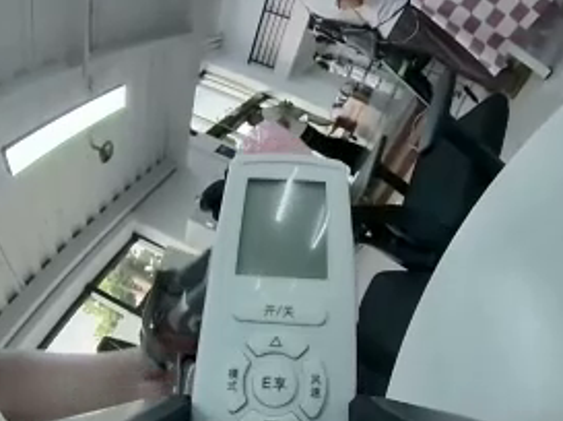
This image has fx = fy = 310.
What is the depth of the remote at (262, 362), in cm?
10.1
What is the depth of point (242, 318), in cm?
10.0
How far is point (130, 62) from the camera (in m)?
2.629
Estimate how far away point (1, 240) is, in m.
2.119
